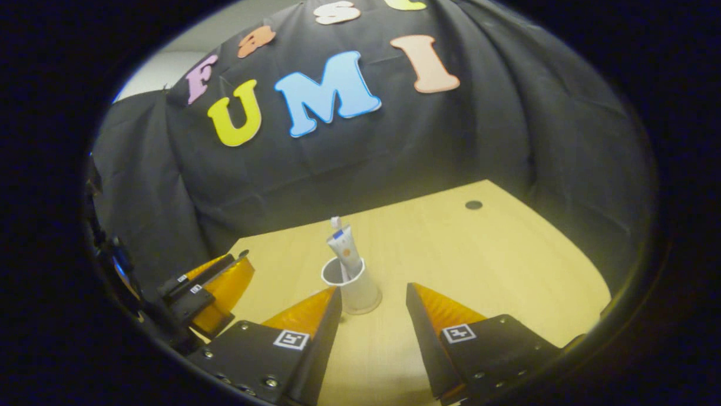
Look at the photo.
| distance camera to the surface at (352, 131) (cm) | 61.0 |
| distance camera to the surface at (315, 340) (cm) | 7.0 |
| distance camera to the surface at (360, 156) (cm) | 64.9 |
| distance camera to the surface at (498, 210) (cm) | 42.4 |
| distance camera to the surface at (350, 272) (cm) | 28.9 |
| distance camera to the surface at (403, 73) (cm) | 49.7 |
